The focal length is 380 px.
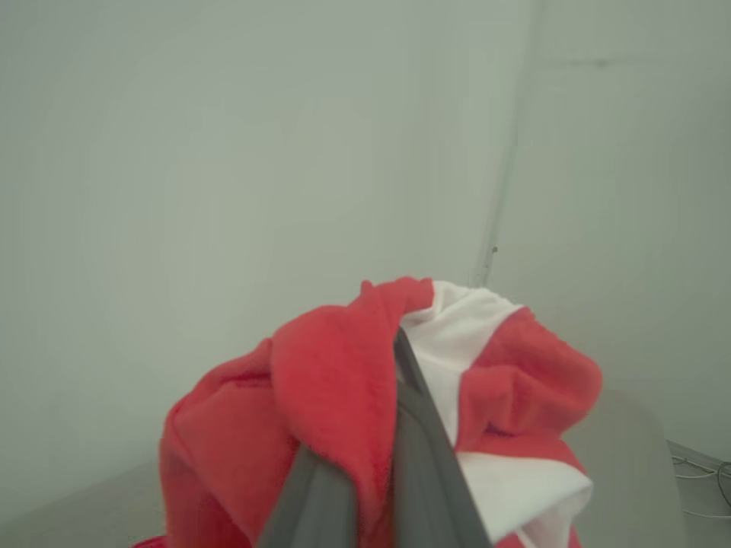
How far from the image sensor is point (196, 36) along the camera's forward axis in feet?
1.389

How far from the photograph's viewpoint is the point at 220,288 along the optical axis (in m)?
0.546

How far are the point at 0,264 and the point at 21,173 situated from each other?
0.087m

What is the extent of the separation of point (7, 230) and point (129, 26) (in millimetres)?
225

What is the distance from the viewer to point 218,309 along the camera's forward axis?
0.551 meters

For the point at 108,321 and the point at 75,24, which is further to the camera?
the point at 108,321

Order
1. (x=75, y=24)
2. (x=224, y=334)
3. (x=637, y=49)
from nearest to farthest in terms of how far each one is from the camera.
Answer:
1. (x=75, y=24)
2. (x=224, y=334)
3. (x=637, y=49)

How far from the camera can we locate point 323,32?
0.553 meters

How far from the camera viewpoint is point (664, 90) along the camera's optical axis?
97.6 centimetres

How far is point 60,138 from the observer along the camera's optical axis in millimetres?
355

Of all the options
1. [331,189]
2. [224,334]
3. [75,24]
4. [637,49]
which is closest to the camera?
[75,24]

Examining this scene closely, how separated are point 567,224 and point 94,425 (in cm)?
123.0

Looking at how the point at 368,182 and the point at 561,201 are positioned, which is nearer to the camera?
the point at 368,182

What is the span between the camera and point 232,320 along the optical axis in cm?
57.5

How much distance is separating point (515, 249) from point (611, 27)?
64.3cm

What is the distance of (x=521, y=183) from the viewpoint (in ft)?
3.949

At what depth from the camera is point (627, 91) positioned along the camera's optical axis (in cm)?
102.1

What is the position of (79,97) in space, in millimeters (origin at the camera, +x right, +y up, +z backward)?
(-267, 164, -358)

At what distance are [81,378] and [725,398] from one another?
4.968ft

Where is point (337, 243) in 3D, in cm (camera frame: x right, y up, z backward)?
(-5.2, 5.6, -70.2)

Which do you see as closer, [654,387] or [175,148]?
[175,148]

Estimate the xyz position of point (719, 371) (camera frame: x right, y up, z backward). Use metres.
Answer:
(1.005, -0.275, -1.001)

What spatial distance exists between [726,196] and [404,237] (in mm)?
840
